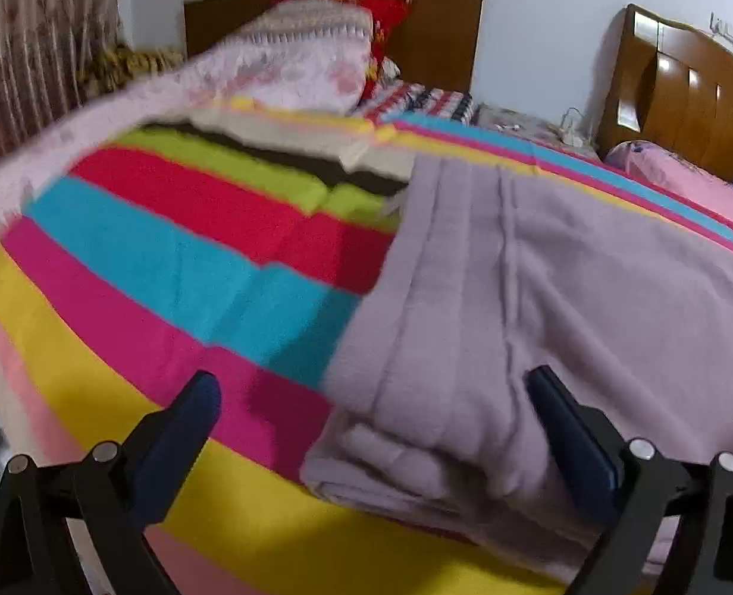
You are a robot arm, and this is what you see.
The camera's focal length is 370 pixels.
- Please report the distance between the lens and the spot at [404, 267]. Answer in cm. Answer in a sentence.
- The distance from the camera to the spot at [404, 267] is 15.2cm.
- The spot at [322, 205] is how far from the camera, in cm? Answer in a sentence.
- Along the camera's viewing axis, the spot at [322, 205] is 28.1cm out.
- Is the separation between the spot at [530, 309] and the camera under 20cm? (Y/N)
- Y.
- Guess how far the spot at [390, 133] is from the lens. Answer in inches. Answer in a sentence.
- The spot at [390, 133] has a depth from the camera of 16.4in.
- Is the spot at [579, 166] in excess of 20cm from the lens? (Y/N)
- Y.
